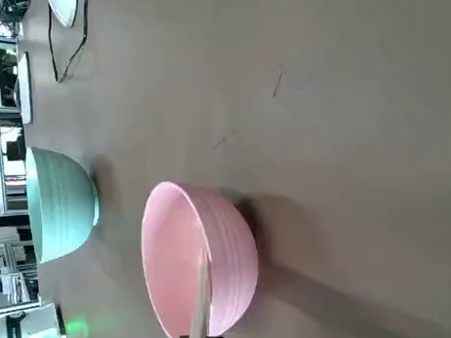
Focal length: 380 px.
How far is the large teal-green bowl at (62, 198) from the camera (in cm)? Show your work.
True size ≈ 16.7 cm
Edges: (57, 153), (69, 254)
Size in the image = sqrt((69 - 57)^2 + (254 - 153)^2) = 102 px
Depth = focal length * true size / size in the image = 380 * 16.7 / 102 = 62.2 cm
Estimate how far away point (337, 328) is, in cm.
21.9
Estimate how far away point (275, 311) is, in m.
0.265
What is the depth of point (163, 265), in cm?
32.0
